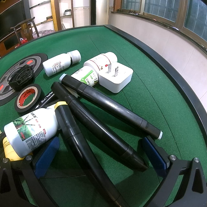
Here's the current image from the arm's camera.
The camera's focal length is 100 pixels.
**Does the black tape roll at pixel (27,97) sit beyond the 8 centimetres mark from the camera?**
Yes.

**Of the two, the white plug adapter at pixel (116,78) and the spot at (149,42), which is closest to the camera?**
white plug adapter at pixel (116,78)

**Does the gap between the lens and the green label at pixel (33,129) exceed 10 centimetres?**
No.

